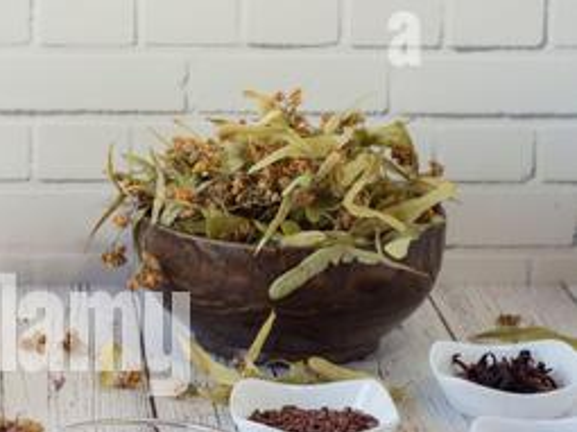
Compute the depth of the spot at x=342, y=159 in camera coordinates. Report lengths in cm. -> 159.9 centimetres
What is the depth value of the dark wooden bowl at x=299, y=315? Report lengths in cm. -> 158.9 centimetres
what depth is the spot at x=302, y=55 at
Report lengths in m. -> 1.770 metres
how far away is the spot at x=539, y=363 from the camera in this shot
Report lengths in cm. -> 156.8 centimetres
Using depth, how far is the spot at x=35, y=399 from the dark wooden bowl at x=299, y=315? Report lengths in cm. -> 14.4 centimetres
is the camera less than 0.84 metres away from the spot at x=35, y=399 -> no
